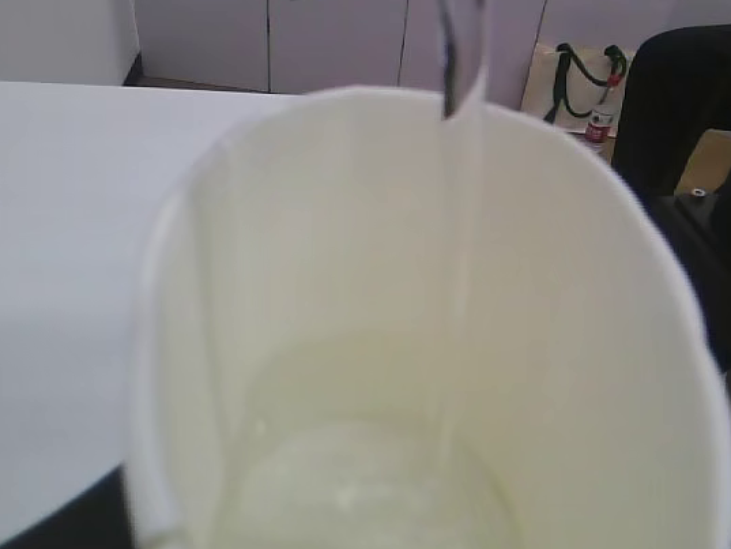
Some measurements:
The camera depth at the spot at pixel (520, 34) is 71.7 in.
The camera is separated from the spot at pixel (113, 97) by 18.3 in.
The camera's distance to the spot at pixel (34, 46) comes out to 45.9 in.
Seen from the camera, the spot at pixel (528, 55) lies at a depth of 73.1 in.
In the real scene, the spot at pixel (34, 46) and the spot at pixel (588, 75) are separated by 54.6 in, point to point.
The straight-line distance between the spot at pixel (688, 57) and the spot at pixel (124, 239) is 37.7 in.
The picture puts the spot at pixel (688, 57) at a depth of 39.9 in.
